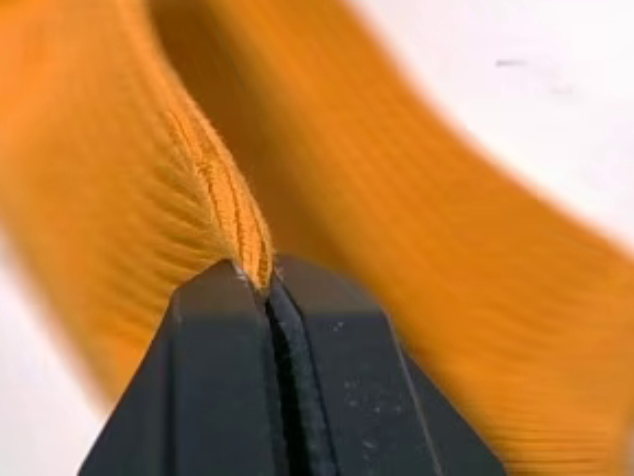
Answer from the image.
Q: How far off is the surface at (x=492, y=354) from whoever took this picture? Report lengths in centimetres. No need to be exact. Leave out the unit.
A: 16
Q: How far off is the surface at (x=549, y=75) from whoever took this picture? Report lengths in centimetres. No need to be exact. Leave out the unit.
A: 19
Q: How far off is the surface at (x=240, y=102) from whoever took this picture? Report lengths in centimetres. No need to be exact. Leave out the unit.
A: 19
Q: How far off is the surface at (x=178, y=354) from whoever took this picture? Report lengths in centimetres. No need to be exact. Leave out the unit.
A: 7
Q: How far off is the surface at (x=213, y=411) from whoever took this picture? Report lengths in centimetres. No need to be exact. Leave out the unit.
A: 7
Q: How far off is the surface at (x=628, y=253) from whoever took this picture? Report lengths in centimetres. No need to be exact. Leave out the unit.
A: 17
